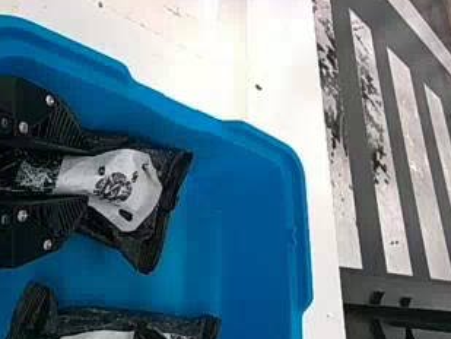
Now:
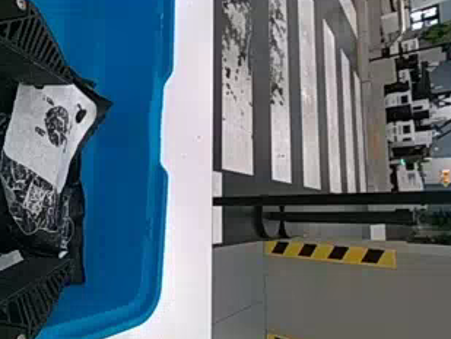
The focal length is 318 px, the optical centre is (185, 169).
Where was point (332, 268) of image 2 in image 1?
out of view
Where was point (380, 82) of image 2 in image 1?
out of view
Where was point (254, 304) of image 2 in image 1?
out of view
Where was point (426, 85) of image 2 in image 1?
out of view
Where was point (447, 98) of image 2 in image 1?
out of view
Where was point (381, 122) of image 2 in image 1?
out of view
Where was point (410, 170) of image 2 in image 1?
out of view
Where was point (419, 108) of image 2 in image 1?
out of view
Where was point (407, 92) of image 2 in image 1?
out of view
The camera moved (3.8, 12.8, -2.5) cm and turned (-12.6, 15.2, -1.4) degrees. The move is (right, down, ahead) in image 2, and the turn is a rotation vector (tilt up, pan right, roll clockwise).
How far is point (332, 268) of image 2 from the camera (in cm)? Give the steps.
Match in image 1: out of view, so can't triangulate
Depth by eye ≈ 194.3 cm
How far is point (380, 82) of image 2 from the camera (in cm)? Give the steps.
Match in image 1: out of view, so can't triangulate
Depth by eye ≈ 591.5 cm
